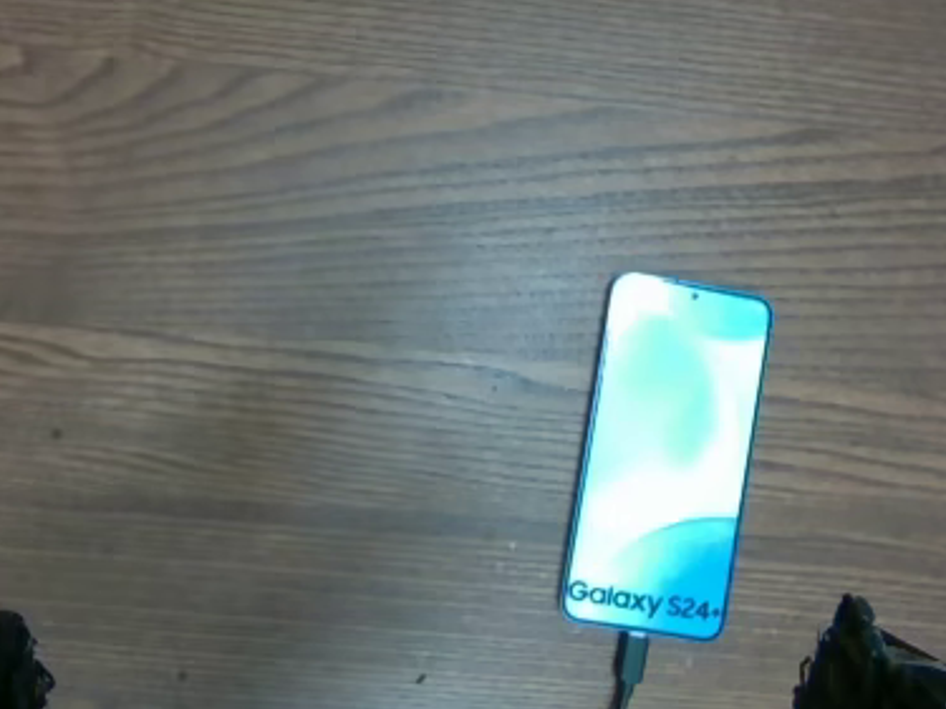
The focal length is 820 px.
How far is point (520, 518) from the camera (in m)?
0.371
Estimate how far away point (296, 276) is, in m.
0.366
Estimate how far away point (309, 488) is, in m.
0.364
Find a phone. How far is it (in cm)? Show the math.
Location: (664, 485)
Edge pixels: (639, 629), (695, 283)
Apparent span = √((695 − 639)² + (629 − 283)²) = 351 px
Actual span ≈ 15.7 cm
Depth = focal length × actual span ÷ apparent span = 820 × 15.7 ÷ 351 = 36.7 cm
